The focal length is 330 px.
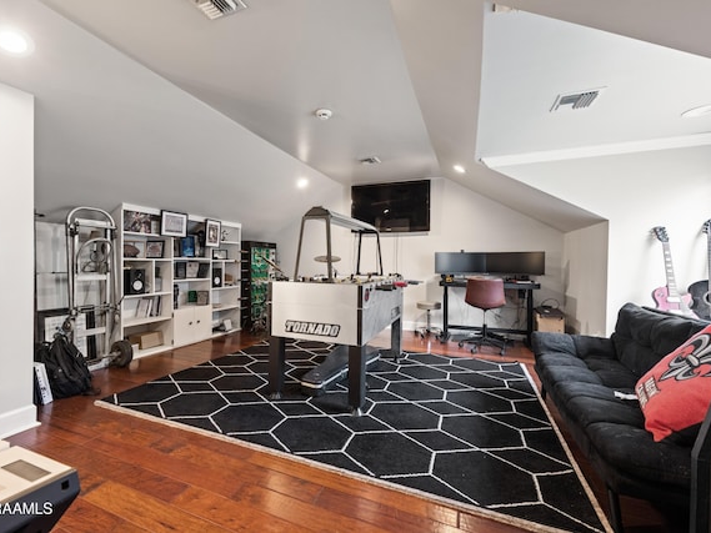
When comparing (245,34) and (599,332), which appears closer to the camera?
(245,34)

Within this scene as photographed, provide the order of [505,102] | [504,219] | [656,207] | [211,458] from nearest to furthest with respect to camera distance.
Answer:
[211,458] < [505,102] < [656,207] < [504,219]

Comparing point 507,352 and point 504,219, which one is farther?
point 504,219

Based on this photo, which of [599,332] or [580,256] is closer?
[599,332]

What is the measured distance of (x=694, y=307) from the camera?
3149 mm

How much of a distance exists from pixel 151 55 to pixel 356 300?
218cm

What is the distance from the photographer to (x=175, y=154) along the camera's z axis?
332cm

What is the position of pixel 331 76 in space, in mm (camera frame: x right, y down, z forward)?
(-177, -1349, 2342)

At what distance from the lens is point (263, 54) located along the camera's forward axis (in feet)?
6.82

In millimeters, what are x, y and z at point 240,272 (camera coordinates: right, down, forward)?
(-1926, 105, 5404)

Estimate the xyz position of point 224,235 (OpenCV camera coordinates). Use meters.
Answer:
(-2.11, -0.50, 5.17)

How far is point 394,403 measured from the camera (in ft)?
8.81

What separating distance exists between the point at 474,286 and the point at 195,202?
3.80 m

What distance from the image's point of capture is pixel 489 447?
2.09m

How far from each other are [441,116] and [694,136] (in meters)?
2.35

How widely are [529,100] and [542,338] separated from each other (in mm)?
1885

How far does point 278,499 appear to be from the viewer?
5.19ft

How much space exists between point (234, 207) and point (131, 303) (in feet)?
6.14

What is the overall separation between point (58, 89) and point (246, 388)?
2.66 metres

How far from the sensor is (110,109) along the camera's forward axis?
2.53m

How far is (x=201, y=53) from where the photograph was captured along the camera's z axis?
6.85ft

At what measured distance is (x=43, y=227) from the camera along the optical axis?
3225 mm

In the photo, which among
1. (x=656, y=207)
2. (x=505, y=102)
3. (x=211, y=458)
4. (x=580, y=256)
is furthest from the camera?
(x=580, y=256)
